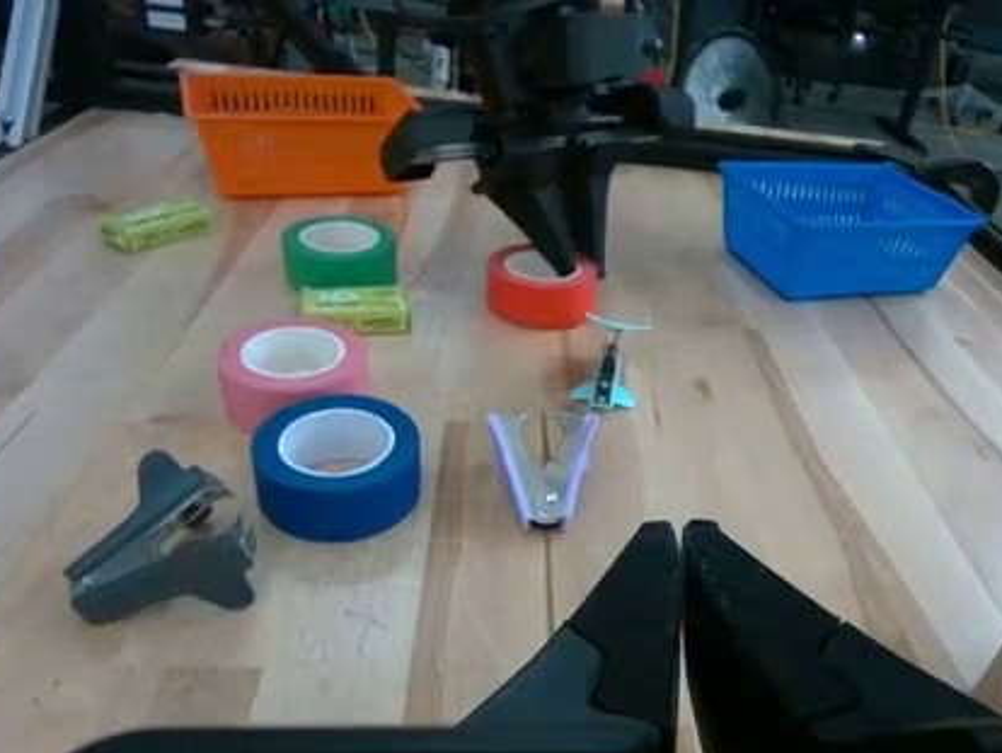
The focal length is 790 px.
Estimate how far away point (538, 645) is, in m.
0.26
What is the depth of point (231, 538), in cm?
24.6
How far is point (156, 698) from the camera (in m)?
0.23
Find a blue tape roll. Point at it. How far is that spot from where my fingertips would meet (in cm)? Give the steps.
Where the fingertips would meet: pixel (694, 568), depth ≈ 10.9 cm
Blue tape roll: pixel (337, 446), depth ≈ 29.7 cm
Ahead = object depth − fingertip depth = 29.7 − 10.9 = 18.8 cm
Right of the fingertips ≈ -11.6 cm
Down from the fingertips ≈ -1.4 cm
Straight-line distance = √(ahead² + right² + down²) = √(18.8² + (-11.6)² + (-1.4)²) = 22.1 cm
